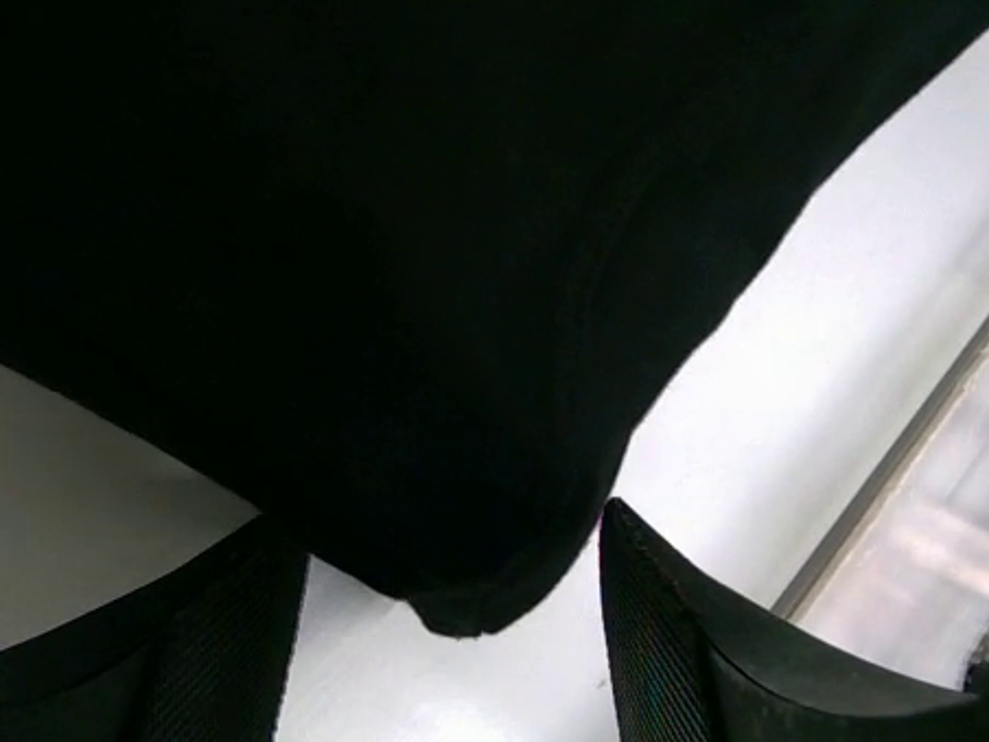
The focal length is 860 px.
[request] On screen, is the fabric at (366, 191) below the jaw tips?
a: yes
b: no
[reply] b: no
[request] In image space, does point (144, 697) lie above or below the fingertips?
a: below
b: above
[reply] a: below
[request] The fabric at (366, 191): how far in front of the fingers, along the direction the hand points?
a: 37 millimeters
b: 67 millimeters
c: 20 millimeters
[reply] c: 20 millimeters
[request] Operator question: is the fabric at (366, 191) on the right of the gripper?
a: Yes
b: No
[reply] b: No
